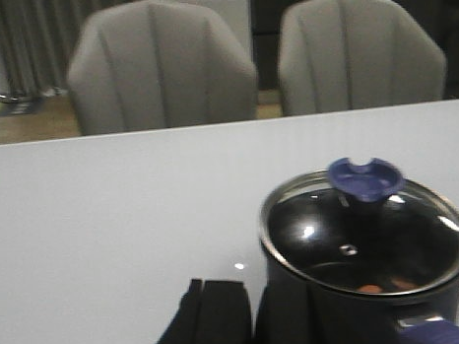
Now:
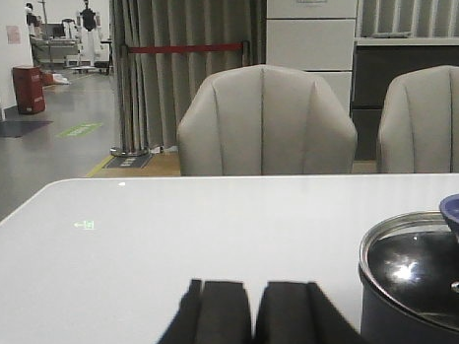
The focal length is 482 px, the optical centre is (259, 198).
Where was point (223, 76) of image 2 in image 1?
[107, 15]
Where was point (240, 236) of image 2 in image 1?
[145, 201]
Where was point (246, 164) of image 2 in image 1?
[148, 109]
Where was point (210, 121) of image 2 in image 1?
[101, 68]
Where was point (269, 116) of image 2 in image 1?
[165, 58]
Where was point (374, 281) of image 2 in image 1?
[275, 252]
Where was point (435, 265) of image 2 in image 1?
[327, 229]
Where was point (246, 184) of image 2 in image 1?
[147, 141]
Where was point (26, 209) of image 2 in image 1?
out of view
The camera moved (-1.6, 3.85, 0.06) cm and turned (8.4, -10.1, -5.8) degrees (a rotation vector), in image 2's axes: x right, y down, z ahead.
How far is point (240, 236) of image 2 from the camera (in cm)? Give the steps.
Match in image 1: (145, 201)
Lens distortion: small
Corrected for the turn = (145, 201) rotated by (-8.4, 10.1, 5.8) degrees = (228, 264)
Disparity in y = 264 - 236 = 28 px
Pixels from centre = 264 - 198 = 66 px
Depth = (focal length * move down - pixels from centre * move ahead) / disparity = (482 * 3.85 - 66 * 0.06) / 28 = (1855.7 - 3.96) / 28 = 1851.74 / 28 = 66.1 cm
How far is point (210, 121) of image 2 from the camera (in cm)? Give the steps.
Match in image 1: (101, 68)
Lens distortion: small
Corrected for the turn = (101, 68) rotated by (-8.4, 10.1, 5.8) degrees = (203, 135)
Disparity in y = 135 - 121 = 14 px
Pixels from centre = 135 - 198 = -63 px
Depth = (focal length * move down - pixels from centre * move ahead) / disparity = (482 * 3.85 - (-63) * 0.06) / 14 = (1855.7 - (-3.78)) / 14 = 1859.48 / 14 = 132.8 cm
